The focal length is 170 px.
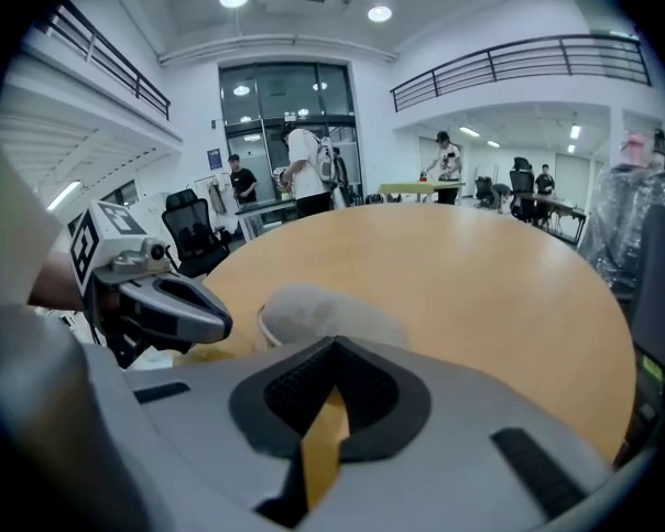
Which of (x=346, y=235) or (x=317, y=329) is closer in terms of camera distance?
(x=317, y=329)

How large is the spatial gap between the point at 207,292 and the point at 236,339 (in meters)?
0.082

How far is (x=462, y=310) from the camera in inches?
7.14

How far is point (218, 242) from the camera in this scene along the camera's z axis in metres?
1.681

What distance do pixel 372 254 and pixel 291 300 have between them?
0.744 feet

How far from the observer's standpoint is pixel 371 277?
28.0 cm

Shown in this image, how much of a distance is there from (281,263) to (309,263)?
7.0cm

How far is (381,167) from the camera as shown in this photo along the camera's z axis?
4528 mm

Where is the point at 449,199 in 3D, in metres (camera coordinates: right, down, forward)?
(1.917, -1.065, 2.253)

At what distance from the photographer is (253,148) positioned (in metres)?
3.507

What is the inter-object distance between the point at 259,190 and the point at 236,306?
4.644 metres

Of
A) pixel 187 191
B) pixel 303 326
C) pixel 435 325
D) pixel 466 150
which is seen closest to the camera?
pixel 303 326

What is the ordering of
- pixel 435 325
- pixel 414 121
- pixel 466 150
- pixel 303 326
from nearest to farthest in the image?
pixel 303 326 < pixel 435 325 < pixel 414 121 < pixel 466 150

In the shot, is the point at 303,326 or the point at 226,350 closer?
the point at 303,326

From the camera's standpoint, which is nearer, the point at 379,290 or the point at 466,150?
the point at 379,290

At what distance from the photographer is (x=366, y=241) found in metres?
0.416

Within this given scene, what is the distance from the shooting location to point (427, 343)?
0.157 meters

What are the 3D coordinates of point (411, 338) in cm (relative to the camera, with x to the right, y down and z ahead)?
(8.7, 8.2, 16.7)

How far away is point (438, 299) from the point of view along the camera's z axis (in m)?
0.209

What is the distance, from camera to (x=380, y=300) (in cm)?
22.9

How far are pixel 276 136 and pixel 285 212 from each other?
210.4 centimetres

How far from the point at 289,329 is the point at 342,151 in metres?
5.500

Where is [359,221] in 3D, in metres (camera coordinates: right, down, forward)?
(0.098, -0.159, 0.583)
